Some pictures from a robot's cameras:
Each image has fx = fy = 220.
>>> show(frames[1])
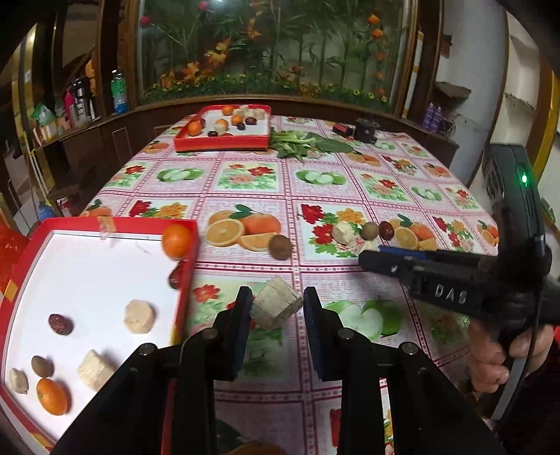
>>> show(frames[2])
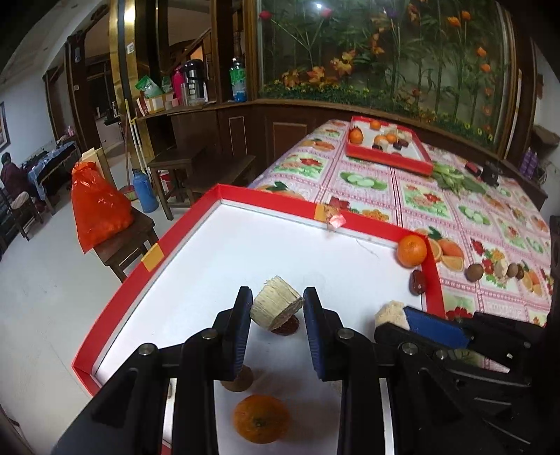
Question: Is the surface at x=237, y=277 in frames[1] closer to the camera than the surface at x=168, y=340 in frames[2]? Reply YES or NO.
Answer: NO

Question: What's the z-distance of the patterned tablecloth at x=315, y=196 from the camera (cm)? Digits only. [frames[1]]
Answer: 31.0

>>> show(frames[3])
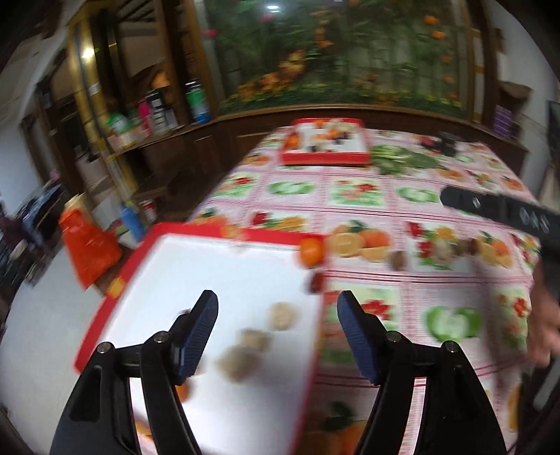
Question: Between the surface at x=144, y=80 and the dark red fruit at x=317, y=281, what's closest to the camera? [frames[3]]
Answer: dark red fruit at x=317, y=281

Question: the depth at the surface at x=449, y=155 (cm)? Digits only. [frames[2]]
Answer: 50.7

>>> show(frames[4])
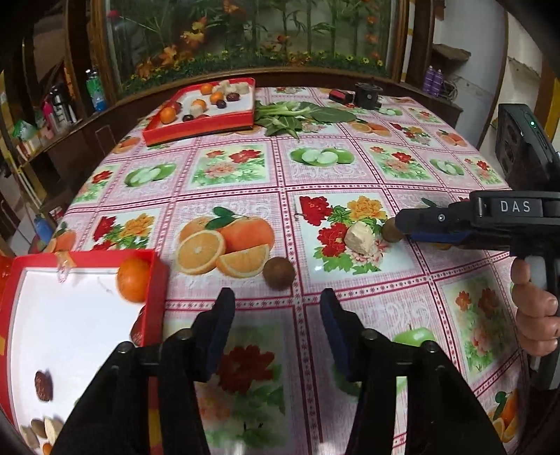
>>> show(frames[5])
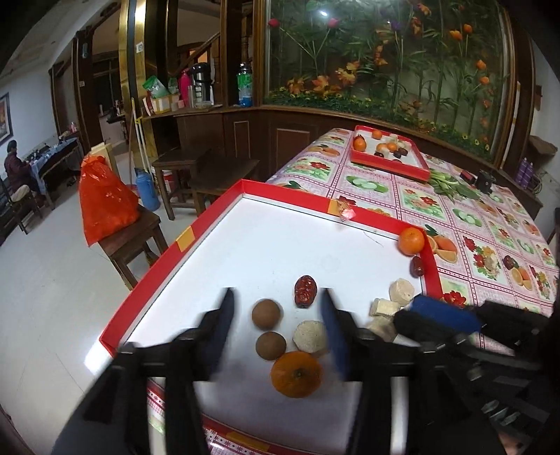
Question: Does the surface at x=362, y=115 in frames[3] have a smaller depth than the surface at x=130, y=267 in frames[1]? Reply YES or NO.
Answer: NO

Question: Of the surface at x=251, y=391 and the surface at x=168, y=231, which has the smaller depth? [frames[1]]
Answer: surface at x=251, y=391

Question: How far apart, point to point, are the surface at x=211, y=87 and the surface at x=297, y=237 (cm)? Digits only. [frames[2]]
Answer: 156.9

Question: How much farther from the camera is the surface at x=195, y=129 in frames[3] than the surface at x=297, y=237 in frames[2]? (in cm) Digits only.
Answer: 101.6

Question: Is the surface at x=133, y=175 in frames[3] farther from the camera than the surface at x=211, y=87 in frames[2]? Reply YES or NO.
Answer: YES

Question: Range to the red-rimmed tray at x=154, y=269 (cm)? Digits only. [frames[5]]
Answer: 17.2

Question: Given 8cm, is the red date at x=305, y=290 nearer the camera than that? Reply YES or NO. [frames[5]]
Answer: NO

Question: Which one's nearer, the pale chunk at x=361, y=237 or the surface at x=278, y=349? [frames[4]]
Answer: surface at x=278, y=349

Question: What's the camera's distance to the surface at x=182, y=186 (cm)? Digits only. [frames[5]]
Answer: 158.4

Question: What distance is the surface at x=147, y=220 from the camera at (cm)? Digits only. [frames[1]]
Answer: 20.1

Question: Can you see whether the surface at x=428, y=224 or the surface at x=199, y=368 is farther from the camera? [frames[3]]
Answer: surface at x=428, y=224

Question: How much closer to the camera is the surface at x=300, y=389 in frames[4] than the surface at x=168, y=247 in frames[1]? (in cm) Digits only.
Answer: 7.3

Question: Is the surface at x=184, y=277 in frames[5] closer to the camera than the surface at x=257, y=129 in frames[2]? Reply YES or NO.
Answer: YES

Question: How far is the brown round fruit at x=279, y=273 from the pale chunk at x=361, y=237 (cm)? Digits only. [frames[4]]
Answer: 7.0

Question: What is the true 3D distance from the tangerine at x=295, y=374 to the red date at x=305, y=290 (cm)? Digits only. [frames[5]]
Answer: 7.4

